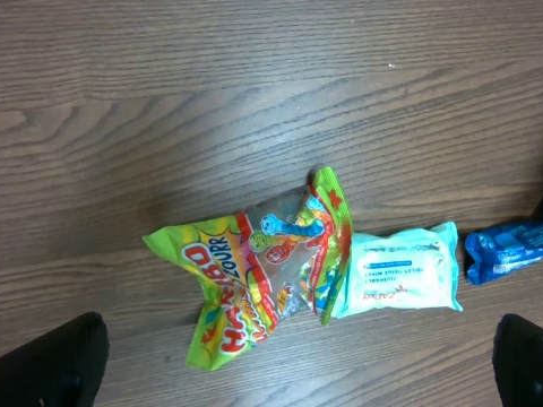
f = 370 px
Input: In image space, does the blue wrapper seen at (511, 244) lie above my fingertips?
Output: Yes
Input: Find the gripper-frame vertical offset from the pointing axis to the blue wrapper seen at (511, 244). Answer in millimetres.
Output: Down by 116 mm
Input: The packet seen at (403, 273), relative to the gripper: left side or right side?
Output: Right
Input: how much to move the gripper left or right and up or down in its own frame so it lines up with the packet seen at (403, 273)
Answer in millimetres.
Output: Right by 98 mm, down by 130 mm
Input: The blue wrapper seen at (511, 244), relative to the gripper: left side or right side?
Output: Right
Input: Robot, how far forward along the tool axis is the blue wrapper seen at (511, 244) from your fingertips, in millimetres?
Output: Approximately 226 mm
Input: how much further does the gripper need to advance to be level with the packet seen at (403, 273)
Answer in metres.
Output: Approximately 0.202 m
